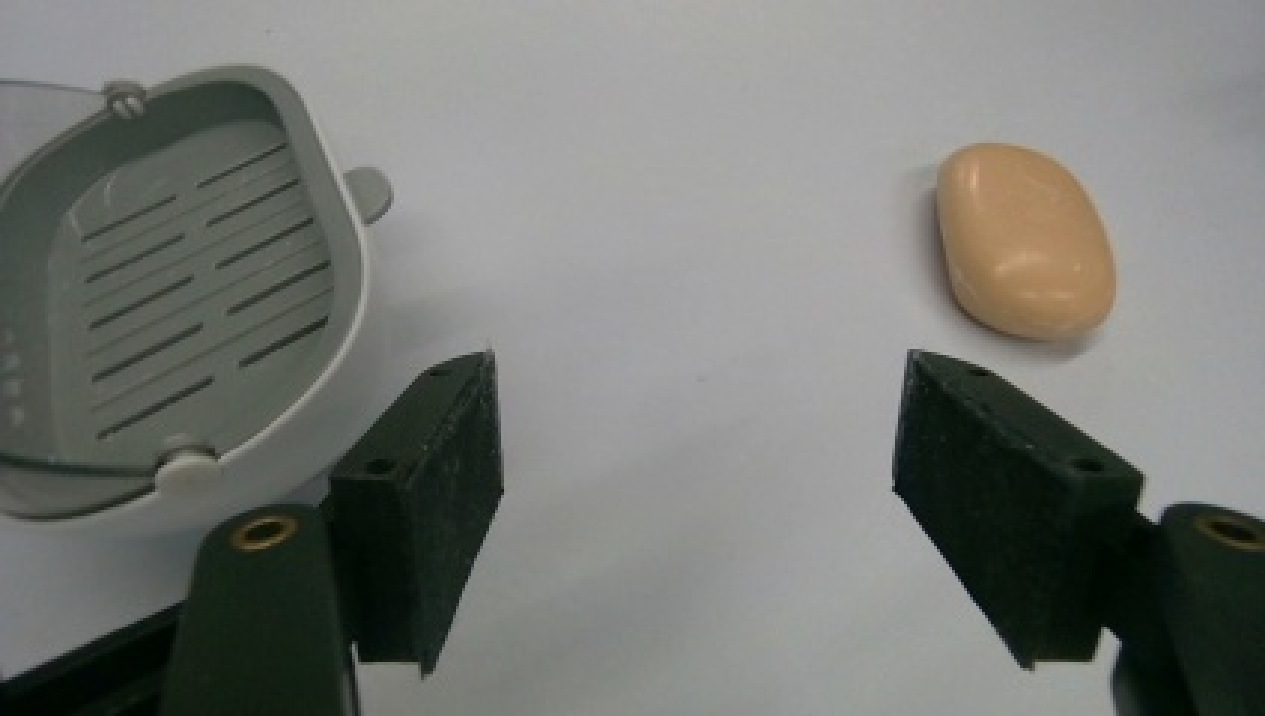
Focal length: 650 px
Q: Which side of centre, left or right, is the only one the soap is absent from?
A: left
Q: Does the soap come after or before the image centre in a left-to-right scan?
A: after
